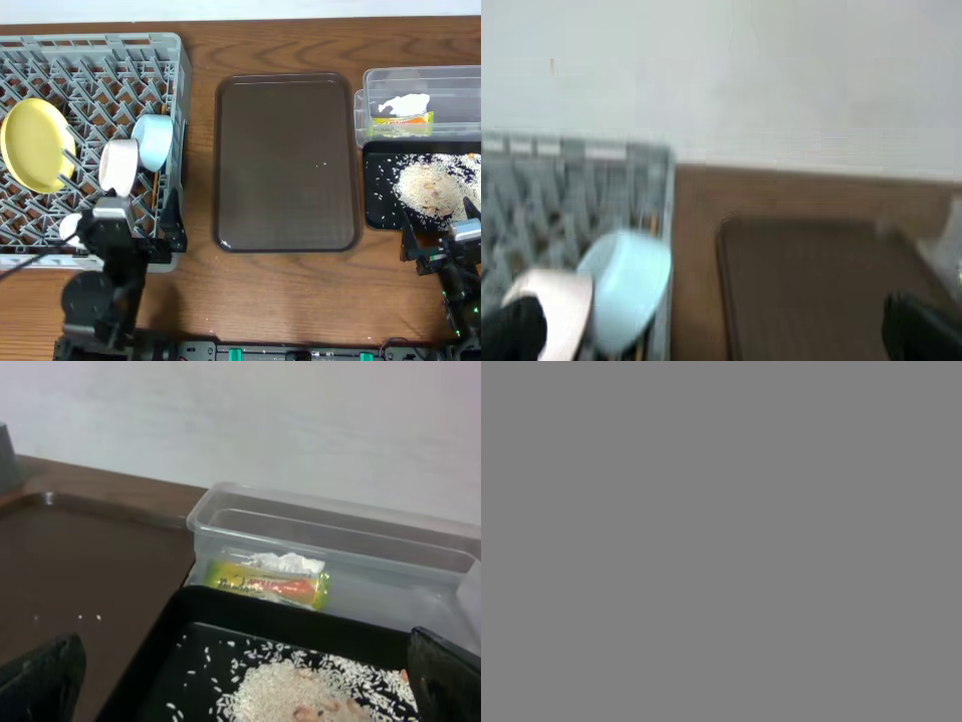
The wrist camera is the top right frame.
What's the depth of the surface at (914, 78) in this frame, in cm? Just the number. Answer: 62.4
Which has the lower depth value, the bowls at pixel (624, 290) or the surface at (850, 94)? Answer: bowls at pixel (624, 290)
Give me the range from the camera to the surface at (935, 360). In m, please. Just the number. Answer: 0.074
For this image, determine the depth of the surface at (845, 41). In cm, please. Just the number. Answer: 58.3
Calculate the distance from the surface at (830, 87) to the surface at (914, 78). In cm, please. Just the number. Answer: 14.4
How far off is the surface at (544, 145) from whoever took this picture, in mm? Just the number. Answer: 533
